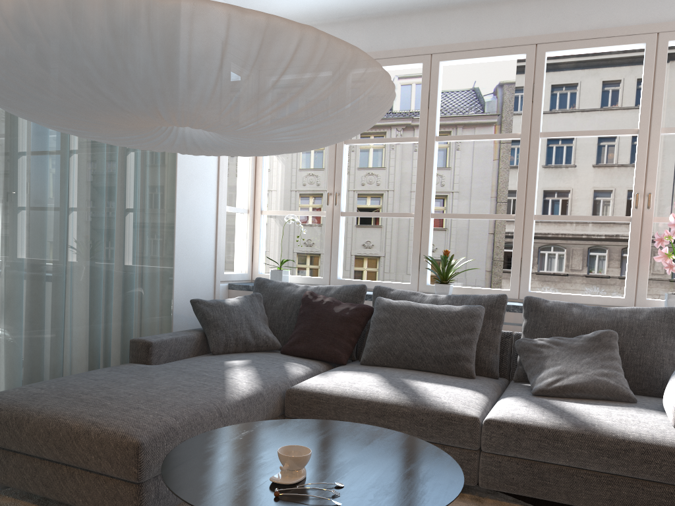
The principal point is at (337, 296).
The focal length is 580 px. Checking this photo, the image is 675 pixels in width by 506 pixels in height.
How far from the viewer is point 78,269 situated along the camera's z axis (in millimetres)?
3105

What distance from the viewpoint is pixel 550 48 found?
3.71 metres

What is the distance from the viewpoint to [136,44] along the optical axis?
139cm

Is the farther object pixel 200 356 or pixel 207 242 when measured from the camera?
pixel 207 242

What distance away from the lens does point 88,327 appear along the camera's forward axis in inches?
126

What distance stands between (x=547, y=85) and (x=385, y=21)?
57177mm

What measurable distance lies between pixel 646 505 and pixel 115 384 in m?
2.25

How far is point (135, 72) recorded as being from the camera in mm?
1464

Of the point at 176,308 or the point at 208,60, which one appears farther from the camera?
the point at 176,308

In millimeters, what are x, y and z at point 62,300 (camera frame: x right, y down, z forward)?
(-1429, 21, 3027)

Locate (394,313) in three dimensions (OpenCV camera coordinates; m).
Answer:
(0.33, 0.10, 3.40)

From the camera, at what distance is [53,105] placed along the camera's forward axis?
171 centimetres

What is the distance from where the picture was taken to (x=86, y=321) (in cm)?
319

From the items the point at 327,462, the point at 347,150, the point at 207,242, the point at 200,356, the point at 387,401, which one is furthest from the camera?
the point at 347,150

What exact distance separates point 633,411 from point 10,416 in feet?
8.45

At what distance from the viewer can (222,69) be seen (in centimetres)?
148

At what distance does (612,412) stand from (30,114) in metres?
2.52

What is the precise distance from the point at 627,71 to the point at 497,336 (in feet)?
188

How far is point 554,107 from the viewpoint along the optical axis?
54.7 metres

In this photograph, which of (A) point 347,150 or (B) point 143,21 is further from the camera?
(A) point 347,150

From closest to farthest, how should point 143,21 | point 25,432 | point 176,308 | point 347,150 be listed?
point 143,21, point 25,432, point 176,308, point 347,150

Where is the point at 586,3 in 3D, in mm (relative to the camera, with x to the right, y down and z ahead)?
(1546, -1823, 3622)

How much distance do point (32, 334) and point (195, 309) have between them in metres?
0.97
